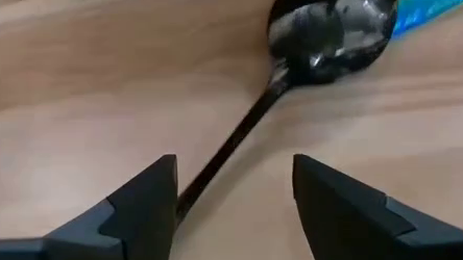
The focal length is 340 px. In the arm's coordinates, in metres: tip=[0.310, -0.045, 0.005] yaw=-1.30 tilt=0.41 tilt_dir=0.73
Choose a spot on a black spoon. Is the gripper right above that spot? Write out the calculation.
Black spoon: at (332, 17)
Spot straight below the gripper: (244, 158)
Error right in the image: about 0.029 m
Error up in the image: about 0.049 m
Image right, in the arm's axes = (cos(yaw), sin(yaw)) = (cos(-1.30), sin(-1.30)) = (0.267, -0.964)
Image up, in the arm's axes = (-sin(yaw), cos(yaw)) = (0.964, 0.267)
Move = error right * image right + error up * image up = 0.029 * (0.267, -0.964) + 0.049 * (0.964, 0.267) = (0.055, -0.015) m
New position = tip + move = (0.310, -0.045) + (0.055, -0.015) = (0.365, -0.060) m
Length of the move = sqrt(0.055^2 + (-0.015)^2) = 0.057 m
Lined up (within 0.02 m)? 0.057 >= 0.02, so no
